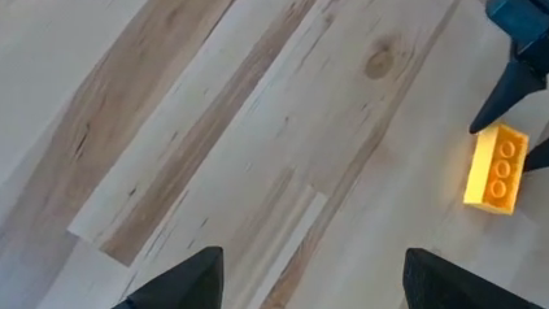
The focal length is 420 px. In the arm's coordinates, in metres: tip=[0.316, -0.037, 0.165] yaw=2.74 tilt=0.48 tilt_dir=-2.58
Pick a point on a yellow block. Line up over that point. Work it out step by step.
Yellow block: pixel (495, 177)
Where the gripper would land: (223, 234)
Offset right in the picture ≈ 0.205 m
Offset up in the picture ≈ 0.041 m
Picture right, in the arm's axes = (cos(yaw), sin(yaw)) = (cos(2.74), sin(2.74)) = (-0.920, 0.391)
Picture up, in the arm's axes = (-sin(yaw), cos(yaw)) = (-0.391, -0.920)
Move = offset right · picture right + offset up · picture up = 0.205 · (-0.920, 0.391) + 0.041 · (-0.391, -0.920) = (-0.205, 0.042) m
Target = tip + move = (0.316, -0.037) + (-0.205, 0.042) = (0.111, 0.005) m
Length of the move = √((-0.205)² + 0.042²) = 0.209 m
Lined up before moving (within 0.02 m)? 0.209 ≥ 0.02, so no
